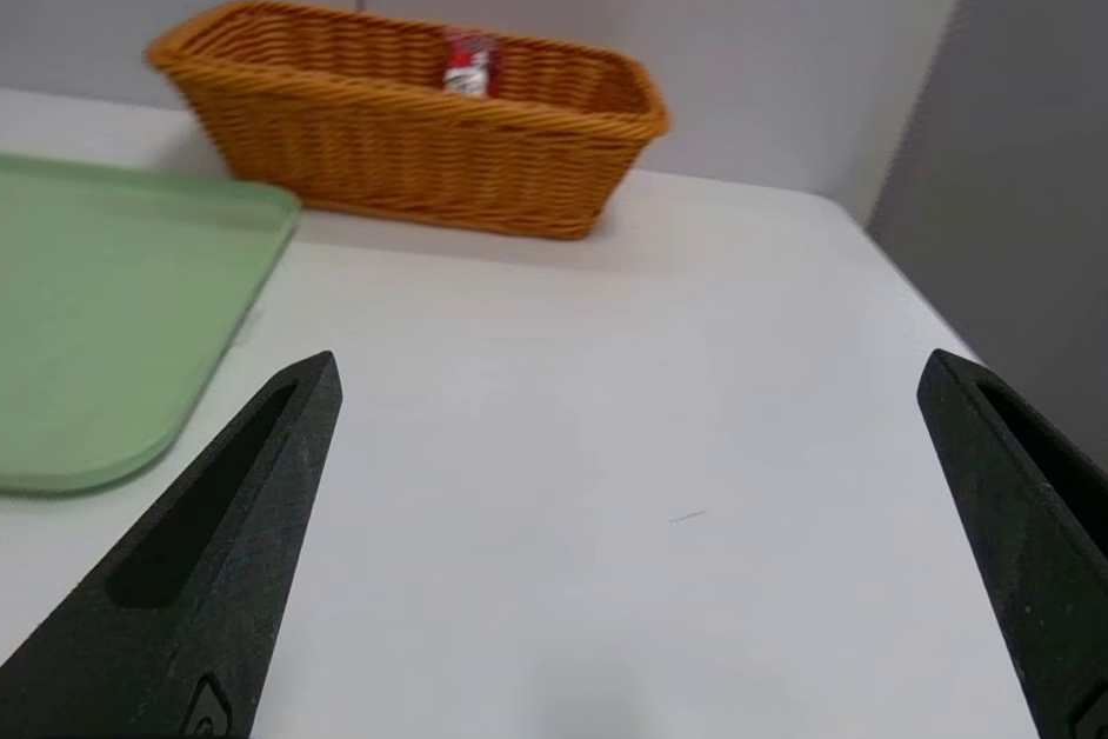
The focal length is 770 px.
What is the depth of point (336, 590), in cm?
24.7
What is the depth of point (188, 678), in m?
0.070
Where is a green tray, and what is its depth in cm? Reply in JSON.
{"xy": [29, 287], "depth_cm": 35.7}
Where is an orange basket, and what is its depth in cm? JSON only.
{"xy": [312, 81], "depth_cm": 39.8}
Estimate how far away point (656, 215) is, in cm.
55.4
